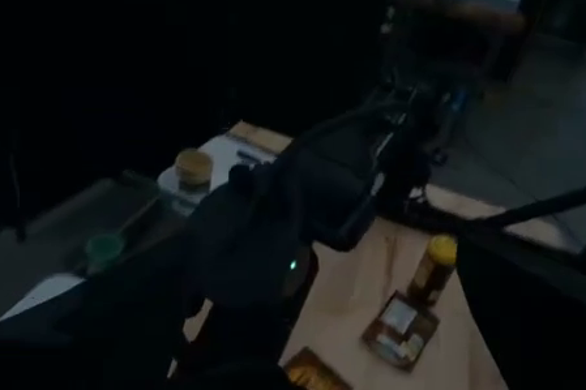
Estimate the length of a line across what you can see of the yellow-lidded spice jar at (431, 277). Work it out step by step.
Physical size ≈ 11.4 cm
Endpoints: (421, 301), (450, 234)
Apparent size = √((450 - 421)² + (301 - 234)²) = 73 px
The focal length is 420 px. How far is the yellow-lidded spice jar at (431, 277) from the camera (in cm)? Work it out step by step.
Distance = focal length · physical size / apparent size = 420 · 11.4 / 73 = 65.6 cm
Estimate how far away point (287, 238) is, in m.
0.221
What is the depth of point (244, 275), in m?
0.212
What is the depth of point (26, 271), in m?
1.637
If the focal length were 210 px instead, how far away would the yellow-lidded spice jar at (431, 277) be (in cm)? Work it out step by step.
Distance = focal length · physical size / apparent size = 210 · 11.4 / 73 = 32.8 cm
